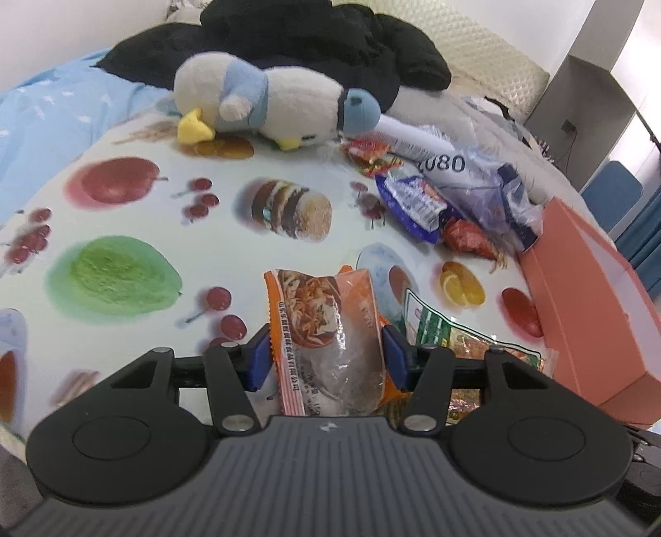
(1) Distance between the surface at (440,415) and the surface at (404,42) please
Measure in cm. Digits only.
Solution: 81.9
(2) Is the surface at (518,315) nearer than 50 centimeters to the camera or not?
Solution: yes
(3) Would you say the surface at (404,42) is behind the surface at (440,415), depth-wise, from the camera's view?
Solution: yes
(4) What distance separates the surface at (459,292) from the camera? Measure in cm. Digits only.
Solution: 32.4
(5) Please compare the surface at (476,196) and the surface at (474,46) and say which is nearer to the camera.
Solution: surface at (476,196)
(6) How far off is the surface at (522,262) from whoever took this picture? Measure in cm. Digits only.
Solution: 43.3
